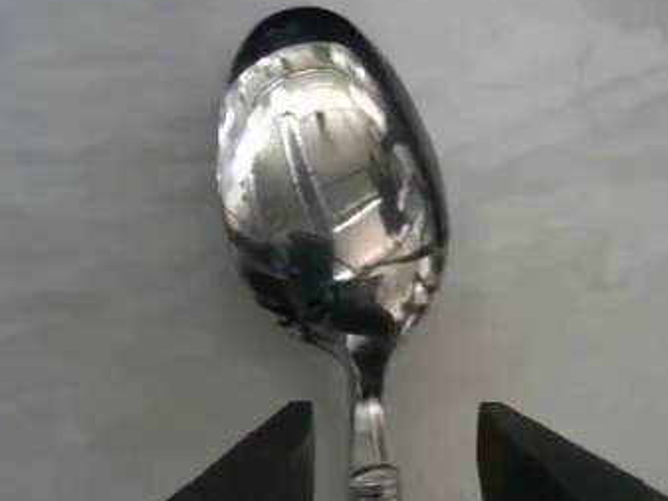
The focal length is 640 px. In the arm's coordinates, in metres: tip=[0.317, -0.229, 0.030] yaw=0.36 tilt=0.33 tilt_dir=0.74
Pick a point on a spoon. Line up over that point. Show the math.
Spoon: at (332, 173)
Spot straight below the gripper: (398, 429)
Error right in the image ≈ -0.013 m
Error up in the image ≈ 0.042 m
Image right, in the arm's axes = (cos(yaw), sin(yaw)) = (cos(0.36), sin(0.36)) = (0.936, 0.352)
Image up, in the arm's axes = (-sin(yaw), cos(yaw)) = (-0.352, 0.936)
Move = error right × image right + error up × image up = -0.013 × (0.936, 0.352) + 0.042 × (-0.352, 0.936) = (-0.027, 0.035) m
New position = tip + move = (0.317, -0.229) + (-0.027, 0.035) = (0.290, -0.194) m
Length of the move = √((-0.027)² + 0.035²) = 0.044 m
Lined up before the move (within 0.02 m)? 0.044 ≥ 0.02, so no
